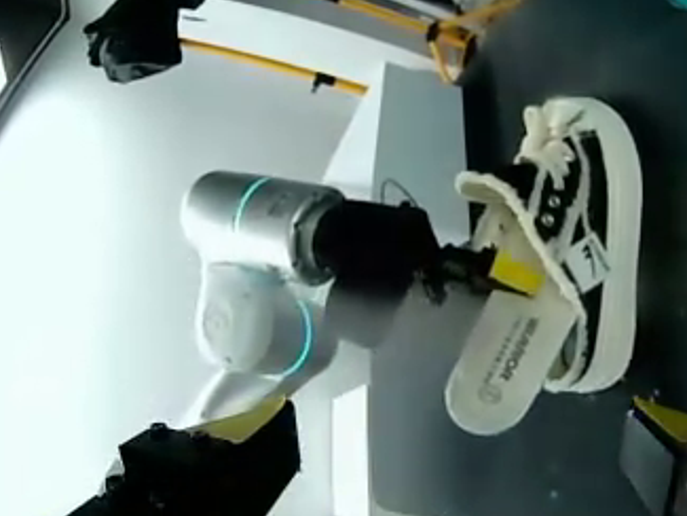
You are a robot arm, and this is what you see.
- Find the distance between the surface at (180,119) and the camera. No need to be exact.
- around 196 centimetres
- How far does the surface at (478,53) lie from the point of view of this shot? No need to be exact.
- around 65 centimetres
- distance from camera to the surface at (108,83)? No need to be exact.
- around 195 centimetres
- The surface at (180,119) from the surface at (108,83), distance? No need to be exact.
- around 51 centimetres
